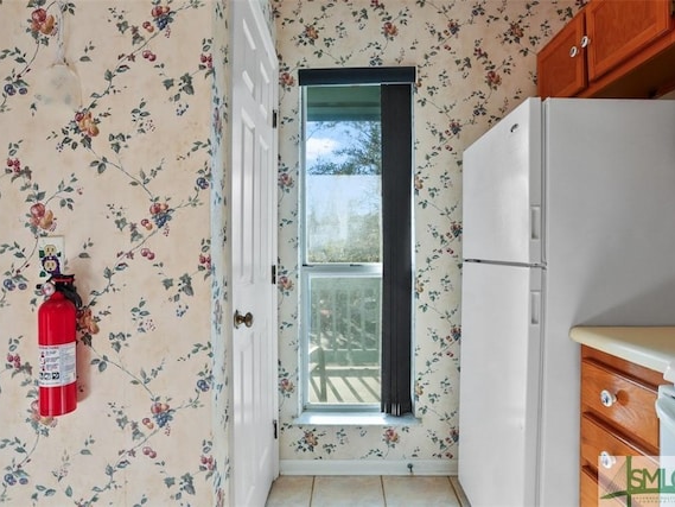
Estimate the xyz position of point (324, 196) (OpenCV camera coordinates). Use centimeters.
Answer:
(-7, -31, 232)

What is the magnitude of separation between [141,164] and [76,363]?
58 cm

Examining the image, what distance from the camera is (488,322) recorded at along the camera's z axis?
168cm

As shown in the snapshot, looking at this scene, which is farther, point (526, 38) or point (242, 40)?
point (526, 38)

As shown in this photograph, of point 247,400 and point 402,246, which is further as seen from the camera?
point 402,246

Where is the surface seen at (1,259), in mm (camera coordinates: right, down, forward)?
(-963, 17, 1252)

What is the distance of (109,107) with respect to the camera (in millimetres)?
1229

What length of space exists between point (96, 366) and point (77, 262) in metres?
0.30

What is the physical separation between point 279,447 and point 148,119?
170 centimetres

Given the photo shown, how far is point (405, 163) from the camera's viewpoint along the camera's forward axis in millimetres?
2232

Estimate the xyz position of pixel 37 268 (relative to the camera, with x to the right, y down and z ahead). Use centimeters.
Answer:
(-86, 4, 125)

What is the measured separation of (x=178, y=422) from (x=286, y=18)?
1935 mm

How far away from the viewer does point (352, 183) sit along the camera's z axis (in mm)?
2316

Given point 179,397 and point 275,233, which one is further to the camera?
point 275,233

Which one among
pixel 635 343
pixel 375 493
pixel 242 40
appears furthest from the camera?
pixel 375 493

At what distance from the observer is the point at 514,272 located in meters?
1.45

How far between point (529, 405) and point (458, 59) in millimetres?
1681

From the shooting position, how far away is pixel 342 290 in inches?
91.8

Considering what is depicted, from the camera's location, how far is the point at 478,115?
220 centimetres

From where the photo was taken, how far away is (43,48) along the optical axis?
4.07 feet

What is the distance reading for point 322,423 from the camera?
221 centimetres

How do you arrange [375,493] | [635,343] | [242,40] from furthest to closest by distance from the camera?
[375,493]
[242,40]
[635,343]

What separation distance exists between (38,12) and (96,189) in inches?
20.9
